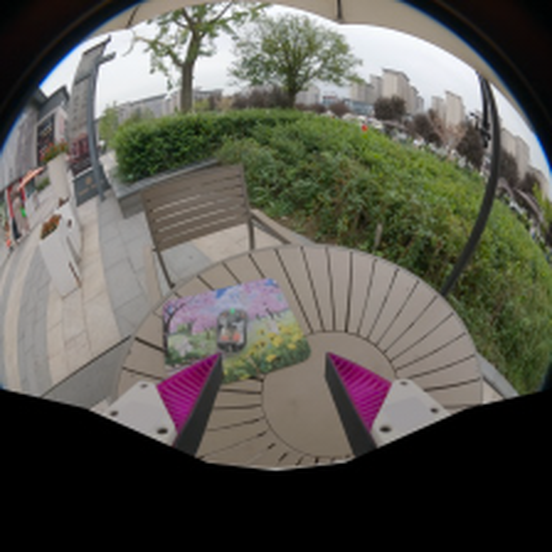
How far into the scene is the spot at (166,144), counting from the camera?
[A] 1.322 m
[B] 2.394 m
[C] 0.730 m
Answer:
B
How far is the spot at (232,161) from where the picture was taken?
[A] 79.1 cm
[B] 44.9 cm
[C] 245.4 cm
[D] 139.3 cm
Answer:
C
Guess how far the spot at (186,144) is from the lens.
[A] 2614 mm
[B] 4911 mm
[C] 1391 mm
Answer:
A
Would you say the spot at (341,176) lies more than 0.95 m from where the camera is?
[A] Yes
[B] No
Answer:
A
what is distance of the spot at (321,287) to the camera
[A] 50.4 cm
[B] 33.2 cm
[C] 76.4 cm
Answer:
A
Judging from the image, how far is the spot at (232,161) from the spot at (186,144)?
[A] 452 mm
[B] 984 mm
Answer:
B
